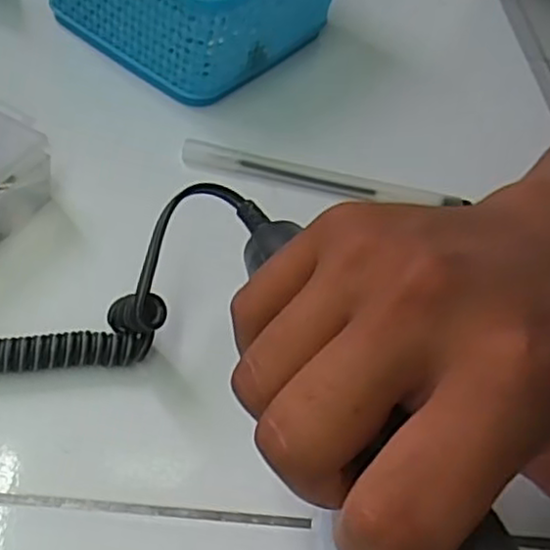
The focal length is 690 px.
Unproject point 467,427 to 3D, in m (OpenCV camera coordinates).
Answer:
(0.039, 0.032, 0.150)

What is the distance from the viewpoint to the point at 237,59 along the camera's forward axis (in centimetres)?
36.5

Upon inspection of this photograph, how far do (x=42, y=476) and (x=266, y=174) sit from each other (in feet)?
0.60

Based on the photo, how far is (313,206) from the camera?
0.35 m

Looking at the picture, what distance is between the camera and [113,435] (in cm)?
24.7

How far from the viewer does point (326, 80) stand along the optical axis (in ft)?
1.36

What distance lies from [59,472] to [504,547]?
14.9 cm

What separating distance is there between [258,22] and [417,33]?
0.474 ft

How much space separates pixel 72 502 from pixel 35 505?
0.01m

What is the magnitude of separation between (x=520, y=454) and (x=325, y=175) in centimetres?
21.4

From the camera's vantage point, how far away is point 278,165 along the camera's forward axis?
0.35 metres

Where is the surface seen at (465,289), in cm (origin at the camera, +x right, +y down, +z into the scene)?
(4.1, 0.3, 16.2)

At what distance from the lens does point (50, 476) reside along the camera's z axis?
233 millimetres

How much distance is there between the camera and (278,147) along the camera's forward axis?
364mm

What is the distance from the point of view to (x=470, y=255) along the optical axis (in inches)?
6.89

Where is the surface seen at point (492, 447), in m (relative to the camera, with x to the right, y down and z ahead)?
(0.044, 0.036, 0.149)

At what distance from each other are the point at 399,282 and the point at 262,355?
42 millimetres

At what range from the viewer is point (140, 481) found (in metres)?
0.24
